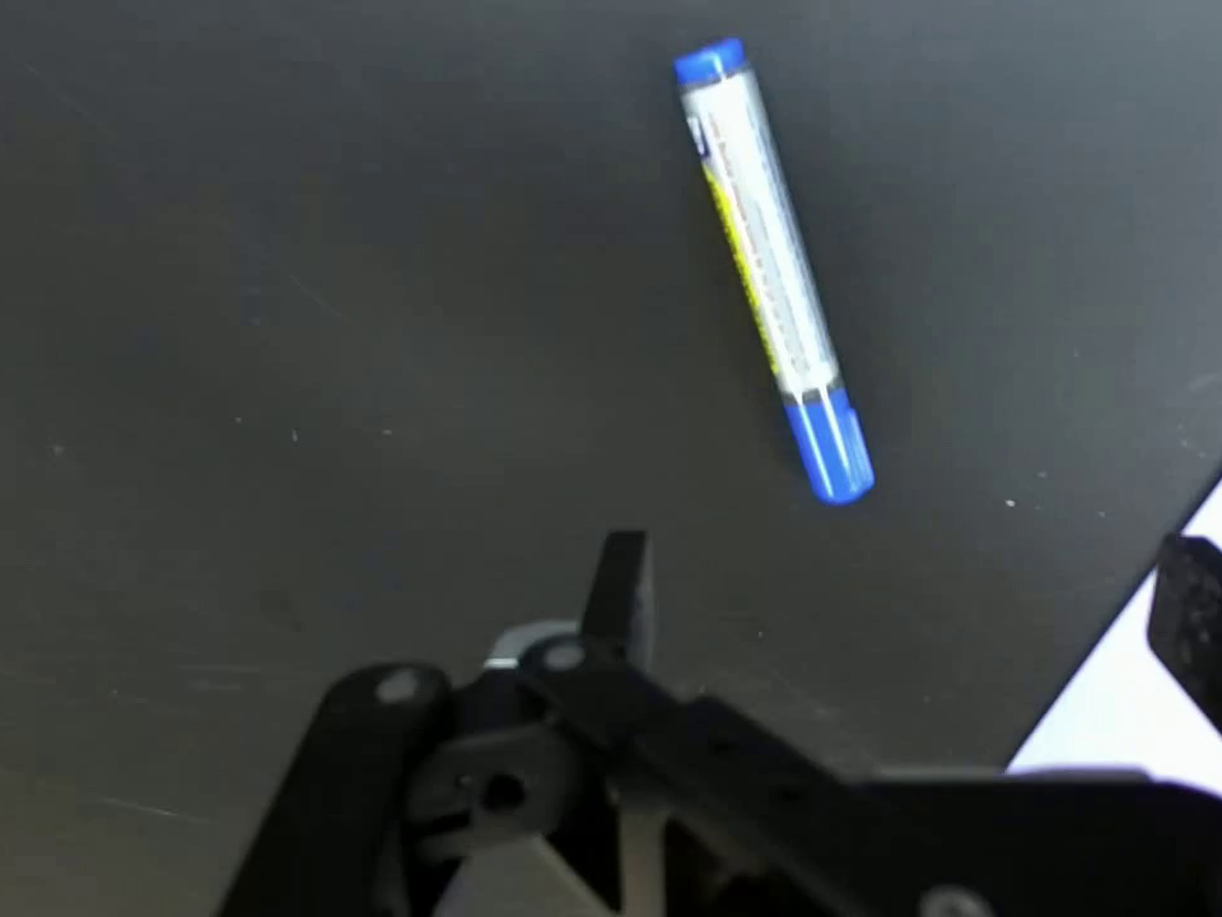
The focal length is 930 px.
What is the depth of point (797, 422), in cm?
26.7
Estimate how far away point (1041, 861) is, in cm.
8.5
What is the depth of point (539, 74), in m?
0.241
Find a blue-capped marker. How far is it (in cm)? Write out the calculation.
Pixel: (724, 112)
Opposite edges: (745, 283), (807, 264)
Span in the image = √((807 - 745)² + (283 - 264)²) = 65 px
True span ≈ 1.7 cm
Depth = focal length × true span / span in the image = 930 × 1.7 / 65 = 24.3 cm
